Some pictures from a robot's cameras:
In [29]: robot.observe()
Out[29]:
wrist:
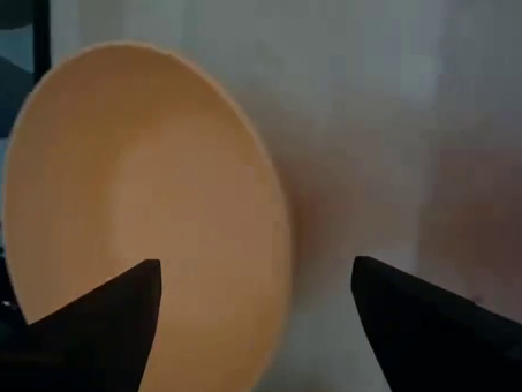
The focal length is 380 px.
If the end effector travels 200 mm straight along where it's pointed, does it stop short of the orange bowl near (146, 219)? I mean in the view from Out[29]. nope
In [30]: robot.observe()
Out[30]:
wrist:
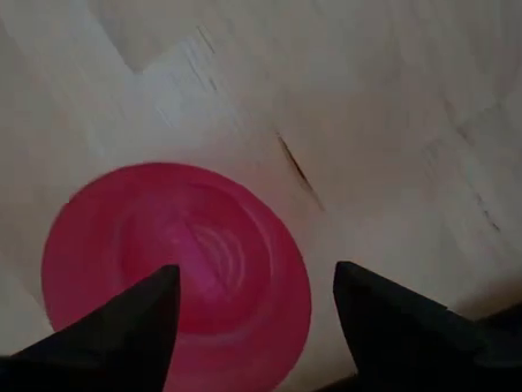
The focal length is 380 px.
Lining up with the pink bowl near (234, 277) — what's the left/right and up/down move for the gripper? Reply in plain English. 3 mm to the left and 42 mm down in the gripper's own frame.
